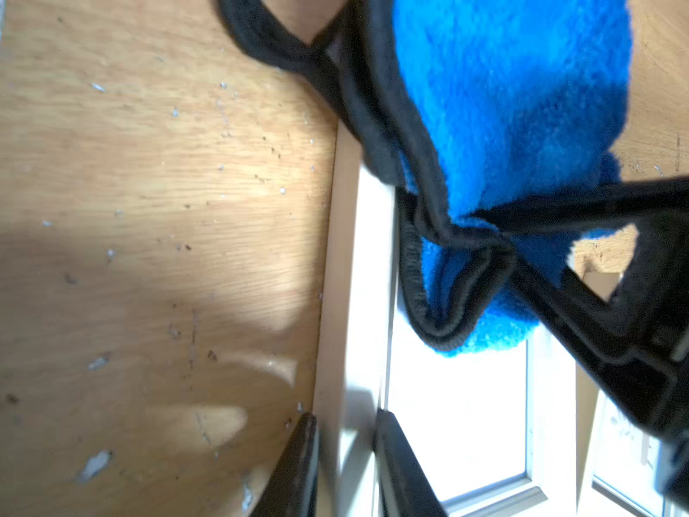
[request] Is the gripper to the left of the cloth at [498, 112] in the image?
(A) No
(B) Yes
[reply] (B) Yes
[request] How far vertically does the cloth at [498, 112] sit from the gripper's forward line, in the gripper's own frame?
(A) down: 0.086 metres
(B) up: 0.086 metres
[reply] (B) up: 0.086 metres
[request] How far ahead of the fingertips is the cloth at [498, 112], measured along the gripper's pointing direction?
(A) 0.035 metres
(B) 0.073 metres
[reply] (A) 0.035 metres
